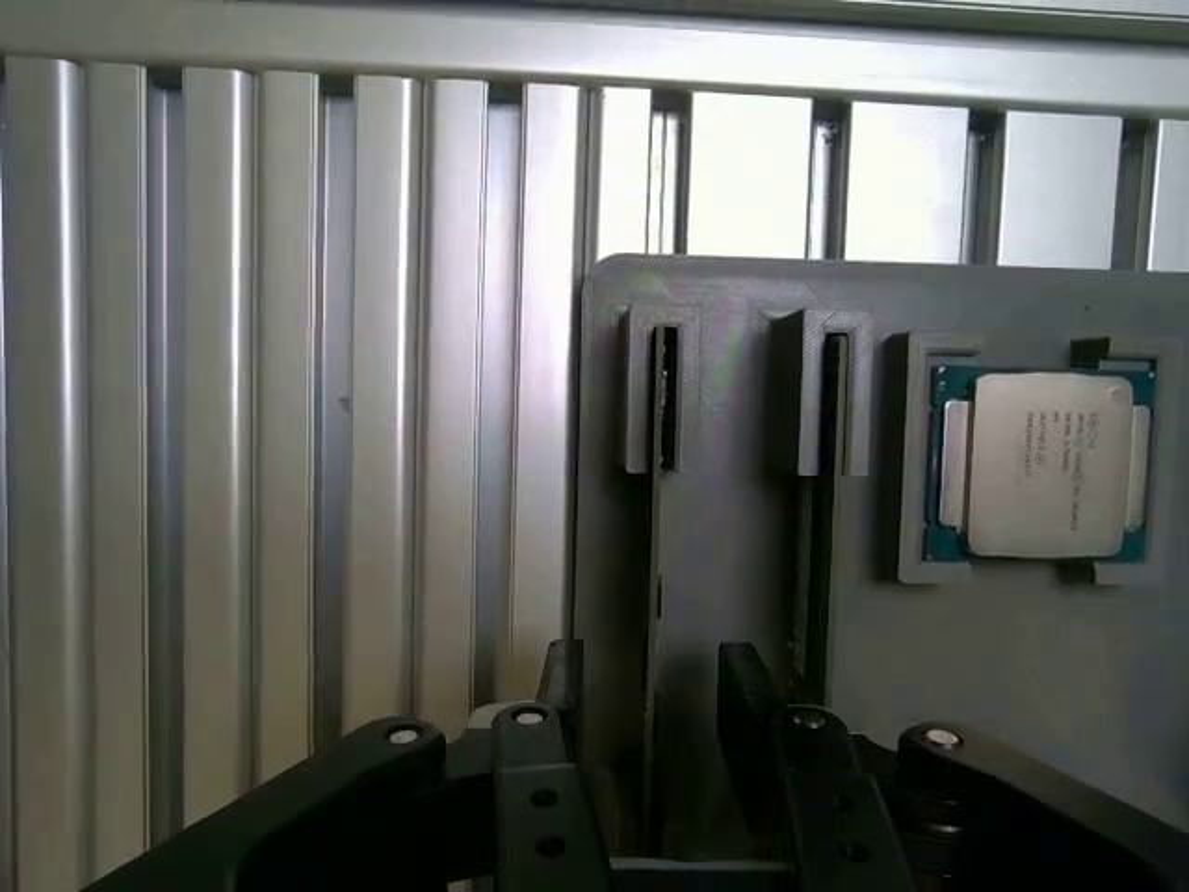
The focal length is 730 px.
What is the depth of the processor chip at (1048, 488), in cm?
16.6
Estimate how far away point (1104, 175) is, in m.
0.182
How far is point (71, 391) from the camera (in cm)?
17.6
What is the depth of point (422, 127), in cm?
17.8
